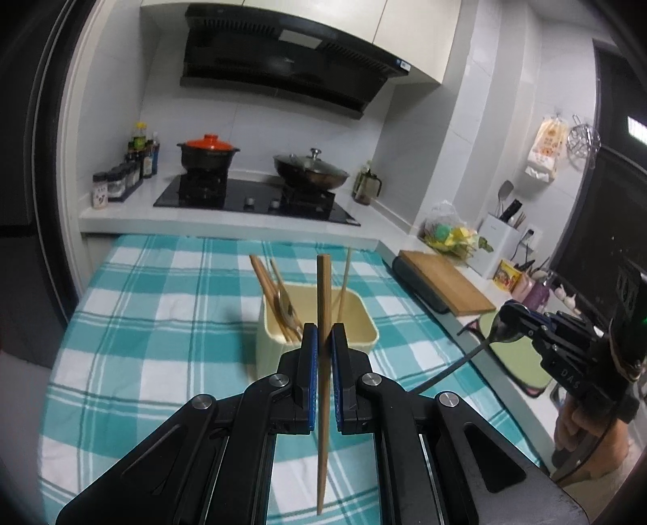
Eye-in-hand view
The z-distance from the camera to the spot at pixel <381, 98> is 1.117 m.
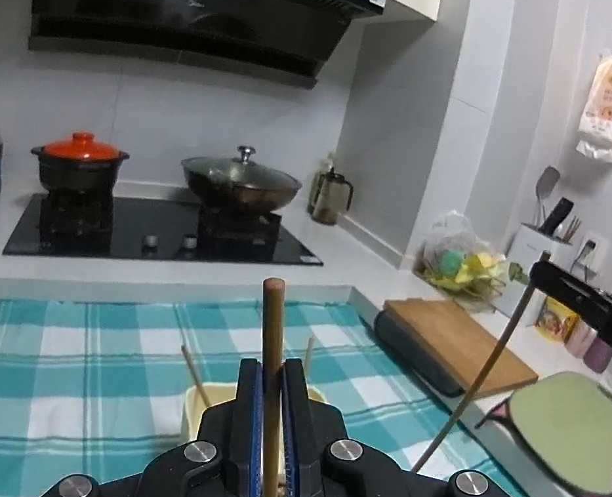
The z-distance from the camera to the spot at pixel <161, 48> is 0.983 m.
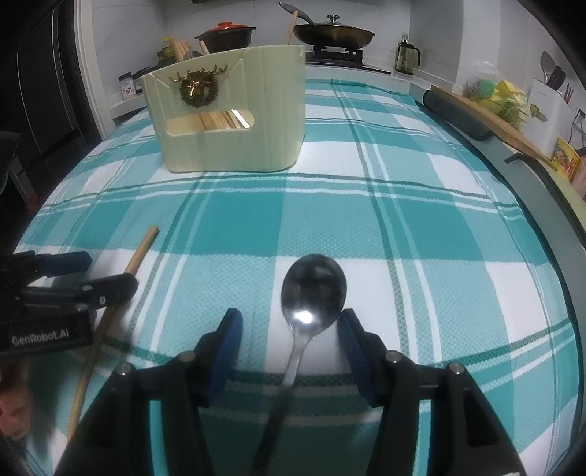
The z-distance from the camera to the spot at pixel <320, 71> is 0.468 m.
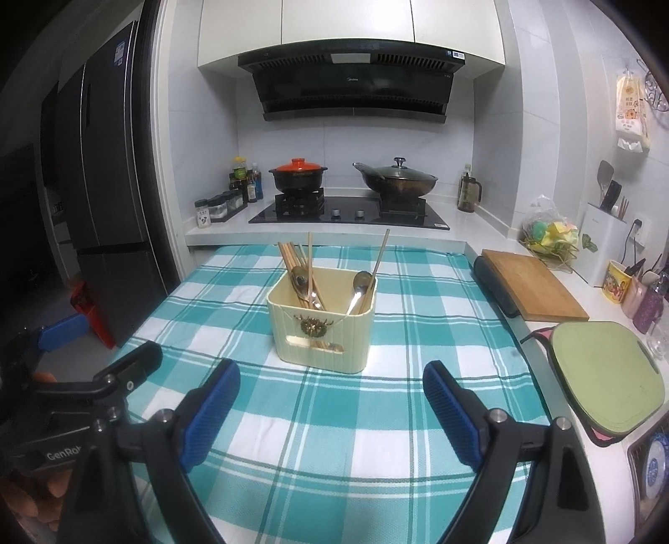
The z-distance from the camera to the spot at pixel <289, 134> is 1.149 m.
